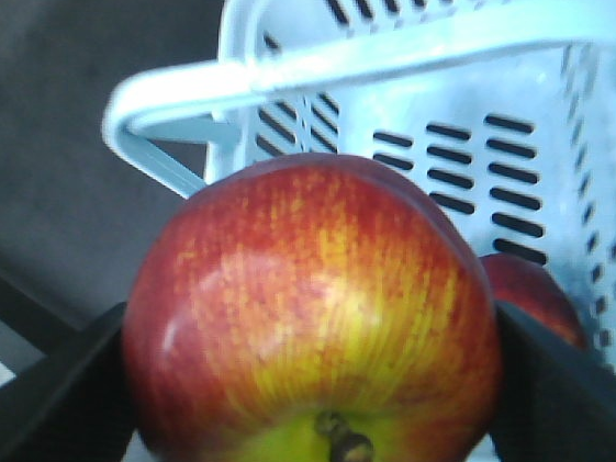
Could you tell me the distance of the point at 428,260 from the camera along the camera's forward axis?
92 millimetres

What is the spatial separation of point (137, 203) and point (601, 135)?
1.259 ft

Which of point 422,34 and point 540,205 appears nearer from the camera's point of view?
point 422,34

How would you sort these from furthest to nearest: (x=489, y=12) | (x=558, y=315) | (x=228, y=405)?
(x=558, y=315) → (x=489, y=12) → (x=228, y=405)

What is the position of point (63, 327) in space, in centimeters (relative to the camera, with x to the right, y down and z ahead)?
(-19.9, 7.8, 45.4)

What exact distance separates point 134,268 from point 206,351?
0.411 meters

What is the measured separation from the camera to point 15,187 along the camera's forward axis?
0.560m

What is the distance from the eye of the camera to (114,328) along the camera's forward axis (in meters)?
0.102

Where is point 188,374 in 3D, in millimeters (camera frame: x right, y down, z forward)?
(-19, 22, 87)

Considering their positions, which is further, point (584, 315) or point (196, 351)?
point (584, 315)

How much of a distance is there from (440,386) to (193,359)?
0.039m

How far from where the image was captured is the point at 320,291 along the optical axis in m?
0.086

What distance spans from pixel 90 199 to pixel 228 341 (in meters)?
0.478

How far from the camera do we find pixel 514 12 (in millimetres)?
143

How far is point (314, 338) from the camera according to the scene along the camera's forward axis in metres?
0.083

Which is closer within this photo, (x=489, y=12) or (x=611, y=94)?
(x=489, y=12)

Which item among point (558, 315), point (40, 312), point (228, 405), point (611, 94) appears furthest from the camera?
point (40, 312)

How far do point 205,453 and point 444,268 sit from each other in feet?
0.158

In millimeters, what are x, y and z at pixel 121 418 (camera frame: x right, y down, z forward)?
(-34, 34, 103)

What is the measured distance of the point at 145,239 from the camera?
0.480 m

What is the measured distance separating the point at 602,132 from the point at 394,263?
187 millimetres

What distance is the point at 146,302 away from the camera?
96 mm

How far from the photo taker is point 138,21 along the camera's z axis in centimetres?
57.8
